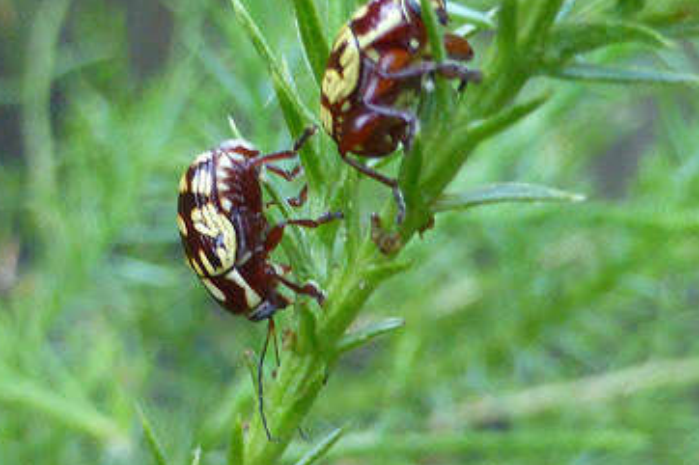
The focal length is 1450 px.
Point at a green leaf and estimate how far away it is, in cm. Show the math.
Pixel: (487, 440)
Opposite edges: (336, 448), (645, 437)
Span in the image = √((645 - 336)² + (448 - 437)²) = 309 px
Physical span ≈ 1.1 cm
Distance from the camera = focal length × physical span / span in the image = 1450 × 1.1 / 309 = 5.2 cm
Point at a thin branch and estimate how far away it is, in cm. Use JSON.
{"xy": [616, 386], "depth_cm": 7.4}
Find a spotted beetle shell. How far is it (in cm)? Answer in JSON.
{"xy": [226, 226], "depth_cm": 4.8}
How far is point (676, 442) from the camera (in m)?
0.082
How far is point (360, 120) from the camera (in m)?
0.037
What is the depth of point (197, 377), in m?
0.082
